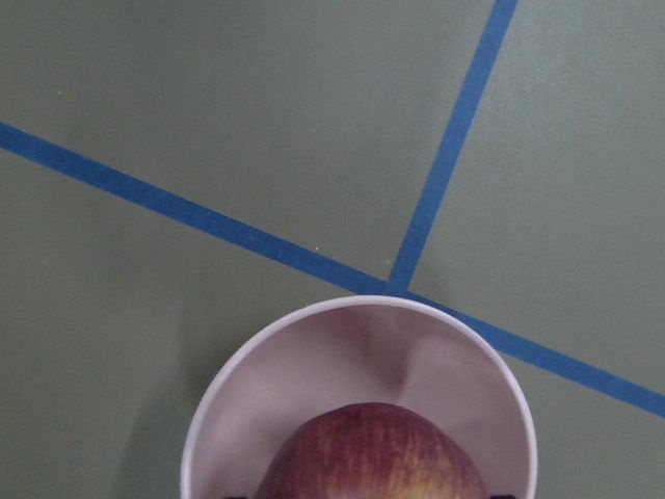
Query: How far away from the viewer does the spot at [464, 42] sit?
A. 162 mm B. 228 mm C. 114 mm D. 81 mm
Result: B
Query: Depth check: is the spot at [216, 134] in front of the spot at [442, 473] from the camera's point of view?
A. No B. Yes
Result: A
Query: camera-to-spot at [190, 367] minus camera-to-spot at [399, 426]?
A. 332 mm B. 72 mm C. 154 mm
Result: B
